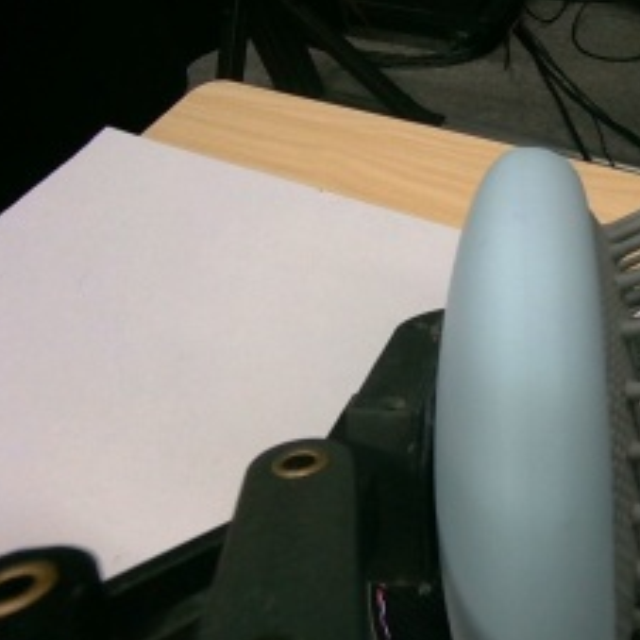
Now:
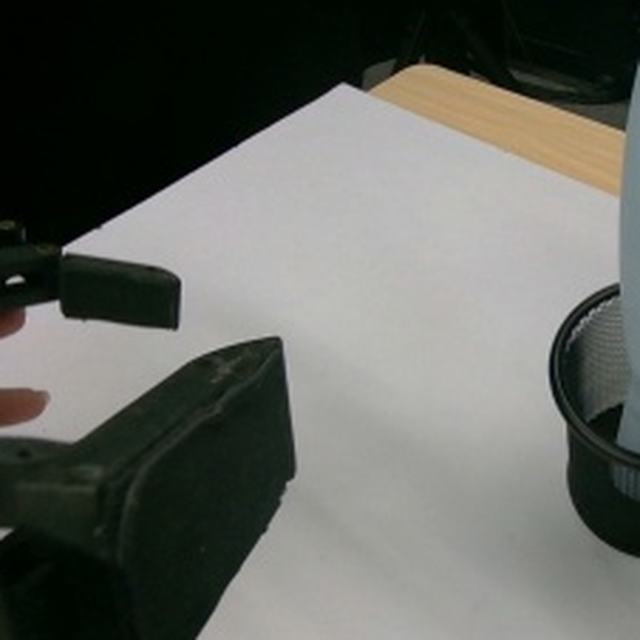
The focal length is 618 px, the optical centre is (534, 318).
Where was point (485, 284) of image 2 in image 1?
[314, 383]
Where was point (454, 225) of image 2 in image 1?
[267, 304]
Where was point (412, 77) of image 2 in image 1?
[202, 102]
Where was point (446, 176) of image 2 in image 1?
[249, 238]
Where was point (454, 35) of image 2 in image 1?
[280, 12]
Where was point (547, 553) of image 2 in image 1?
out of view
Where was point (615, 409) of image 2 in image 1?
hidden
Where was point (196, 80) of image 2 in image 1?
out of view
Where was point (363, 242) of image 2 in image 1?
[153, 350]
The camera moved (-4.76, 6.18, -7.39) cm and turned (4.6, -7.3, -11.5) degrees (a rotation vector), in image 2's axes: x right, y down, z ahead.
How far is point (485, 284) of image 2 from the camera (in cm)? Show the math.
Same point in image 1: (314, 383)
Lens distortion: small
Without the rotation = (314, 383) rotated by (-4.6, 7.3, 11.5) degrees = (384, 394)
Parallax in y = 394 - 284 = 110 px
Pixels from centre = 394 - 318 = 76 px
Depth = (focal length * move down - pixels from centre * move ahead) / parallax = (618 * 6.18 - 76 * (-7.39)) / 110 = (3819.24 - (-561.64)) / 110 = 4380.88 / 110 = 39.8 cm
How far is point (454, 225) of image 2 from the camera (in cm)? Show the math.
Same point in image 1: (267, 304)
Lens distortion: small
Without the rotation = (267, 304) rotated by (-4.6, 7.3, 11.5) degrees = (359, 310)
Parallax in x = 359 - 454 = -95 px
Pixels from centre = 359 - 534 = -175 px
Depth = (focal length * move right - pixels from centre * move ahead) / parallax = (618 * (-4.76) - (-175) * (-7.39)) / (-95) = (-2941.68 - 1293.25) / (-95) = -4234.93 / (-95) = 44.6 cm
